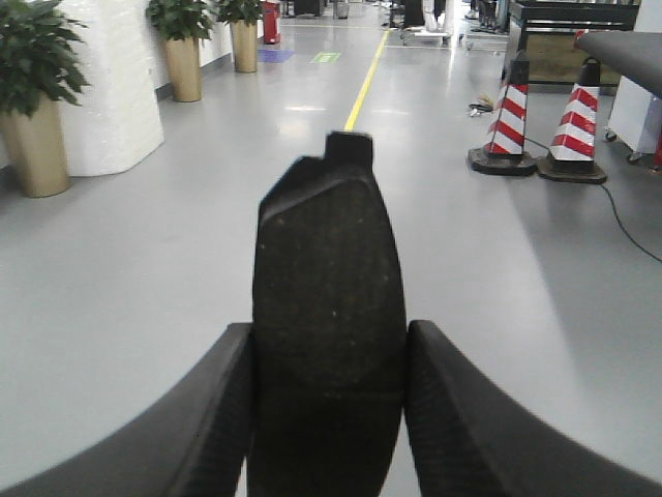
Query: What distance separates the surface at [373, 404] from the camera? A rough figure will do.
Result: 7 inches.
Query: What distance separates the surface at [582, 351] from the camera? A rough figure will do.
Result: 66 inches.
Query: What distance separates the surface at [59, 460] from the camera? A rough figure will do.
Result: 51 inches.
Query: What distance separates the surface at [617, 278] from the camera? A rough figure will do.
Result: 81 inches.
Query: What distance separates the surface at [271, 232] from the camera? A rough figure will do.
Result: 7 inches.
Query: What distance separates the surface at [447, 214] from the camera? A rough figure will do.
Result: 100 inches.
